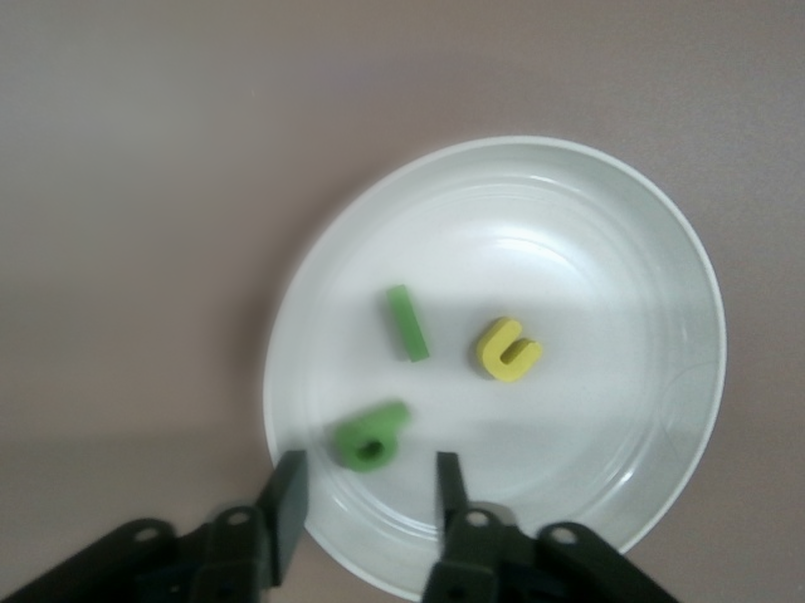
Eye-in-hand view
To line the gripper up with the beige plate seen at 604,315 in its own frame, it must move 1.9 inches up.
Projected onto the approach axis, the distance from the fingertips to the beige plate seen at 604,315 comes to 2.5 inches.
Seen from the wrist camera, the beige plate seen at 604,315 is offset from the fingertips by 4.0 inches to the right.
